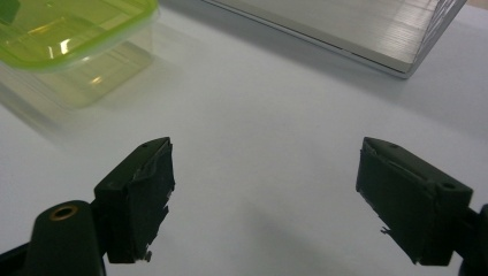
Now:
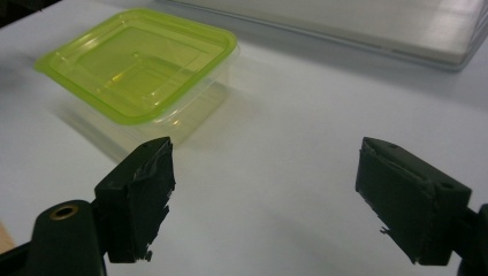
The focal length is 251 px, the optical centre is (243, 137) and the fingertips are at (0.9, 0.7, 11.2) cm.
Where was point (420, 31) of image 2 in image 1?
[376, 39]
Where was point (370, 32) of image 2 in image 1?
[332, 33]
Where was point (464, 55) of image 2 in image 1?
[411, 65]
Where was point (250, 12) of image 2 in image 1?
out of view
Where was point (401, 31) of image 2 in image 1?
[360, 36]
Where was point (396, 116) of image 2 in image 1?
[349, 114]
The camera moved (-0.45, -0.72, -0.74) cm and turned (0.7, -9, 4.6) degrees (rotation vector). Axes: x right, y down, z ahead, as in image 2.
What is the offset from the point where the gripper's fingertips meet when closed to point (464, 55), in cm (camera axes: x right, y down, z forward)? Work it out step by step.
In image 1: (411, 65)
Lens distortion: small
With the camera's turn undone = (411, 65) rotated by (-0.7, 9, -4.6) degrees = (467, 43)
Disparity in y = 43 - 55 = -12 px
Pixels from centre = 43 - 137 = -94 px
Depth = (focal length * move down - pixels from centre * move ahead) / disparity = (251 * (-0.72) - (-94) * (-0.74)) / (-12) = (-180.72 - 69.56) / (-12) = -250.28 / (-12) = 20.9 cm
Right of the camera: about 18.6 cm
Down from the camera: about -6.9 cm
Offset = (right, down, depth) - fingertips = (18.6, -6.9, 20.9) - (0.9, 0.7, 11.2) = (17.7, -7.6, 9.7) cm
Would closing now pinch that exact spot? no
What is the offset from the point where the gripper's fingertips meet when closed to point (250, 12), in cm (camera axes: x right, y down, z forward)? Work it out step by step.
In image 1: out of view, so can't triangulate
Depth: about 29.5 cm
Right of the camera: about 0.8 cm
Down from the camera: about -14.9 cm
Offset = (right, down, depth) - fingertips = (0.8, -14.9, 29.5) - (0.9, 0.7, 11.2) = (-0.1, -15.6, 18.3) cm
Would closing now pinch that exact spot? no
